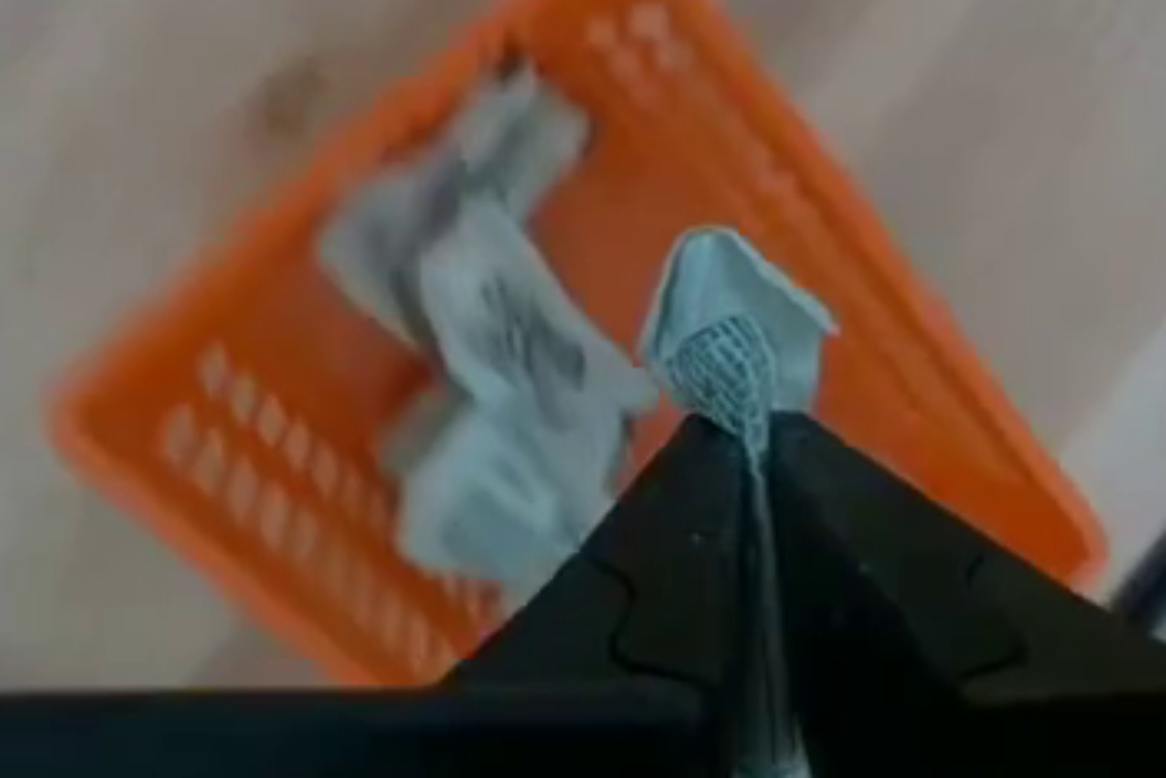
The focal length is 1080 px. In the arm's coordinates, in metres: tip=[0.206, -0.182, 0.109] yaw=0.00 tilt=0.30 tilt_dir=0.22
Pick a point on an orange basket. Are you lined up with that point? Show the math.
Orange basket: pixel (223, 415)
Where the gripper would land: (539, 213)
Gap right in the picture ≈ -0.058 m
Gap up in the picture ≈ -0.027 m
Picture right, in the arm's axes = (cos(yaw), sin(yaw)) = (cos(0.00), sin(0.00)) = (1.000, 0.000)
Picture up, in the arm's axes = (-sin(yaw), cos(yaw)) = (0.000, 1.000)
Move = gap right * picture right + gap up * picture up = -0.058 * (1.000, 0.000) + (-0.027) * (0.000, 1.000) = (-0.058, -0.027) m
Goal = tip + move = (0.206, -0.182) + (-0.058, -0.027) = (0.148, -0.209) m
Distance to move = sqrt((-0.058)^2 + (-0.027)^2) = 0.064 m
Lined up (within 0.02 m)? 0.064 >= 0.02, so no
